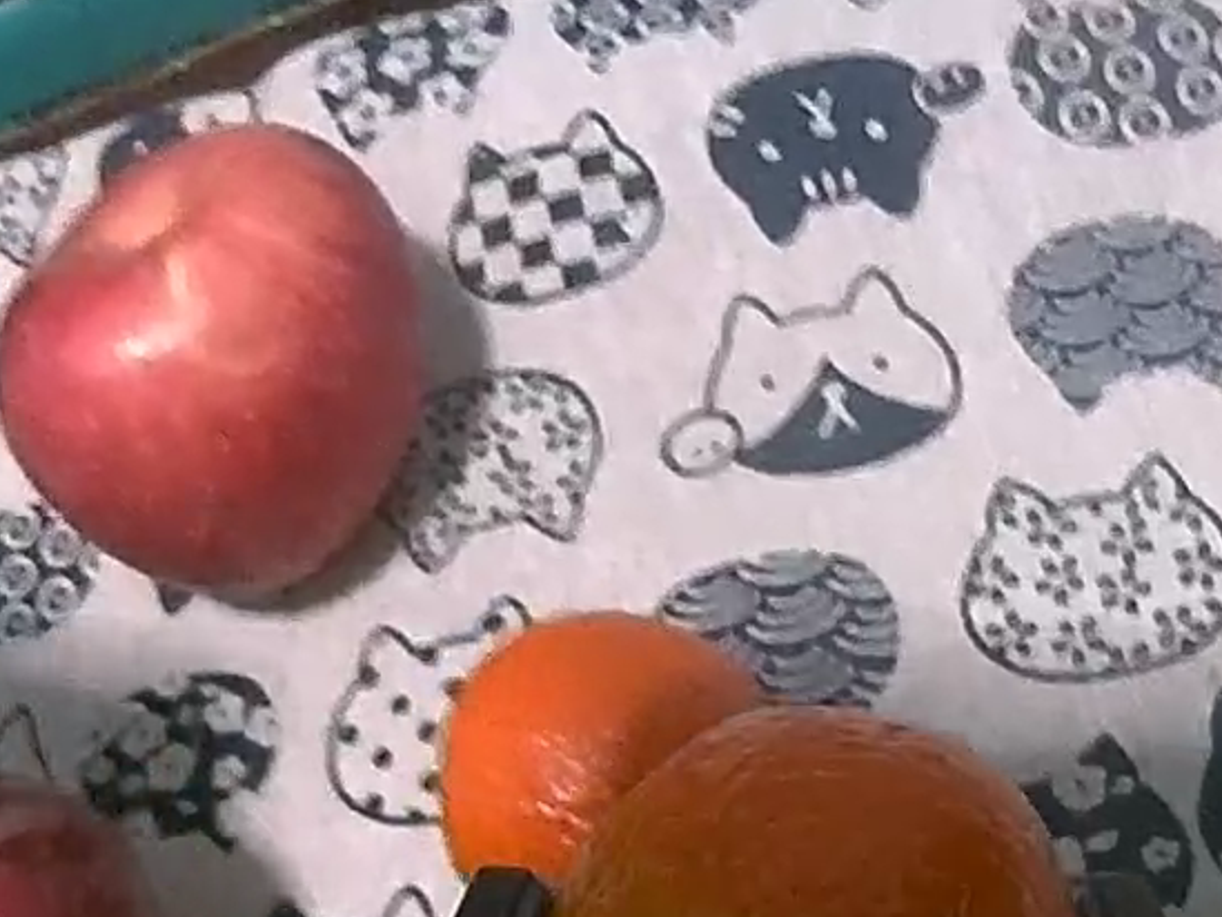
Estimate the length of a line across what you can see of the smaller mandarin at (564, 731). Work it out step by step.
Actual span ≈ 4.0 cm
Edge pixels: (446, 841), (677, 628)
Apparent span = √((677 − 446)² + (841 − 628)²) = 314 px
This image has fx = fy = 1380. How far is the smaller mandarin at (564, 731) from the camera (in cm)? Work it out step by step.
Depth = focal length × actual span ÷ apparent span = 1380 × 4.0 ÷ 314 = 17.6 cm
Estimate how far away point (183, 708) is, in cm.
21.9
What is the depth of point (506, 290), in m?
0.239
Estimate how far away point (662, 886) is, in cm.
10.1
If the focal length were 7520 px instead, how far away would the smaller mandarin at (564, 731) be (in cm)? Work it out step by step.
Depth = focal length × actual span ÷ apparent span = 7520 × 4.0 ÷ 314 = 95.8 cm
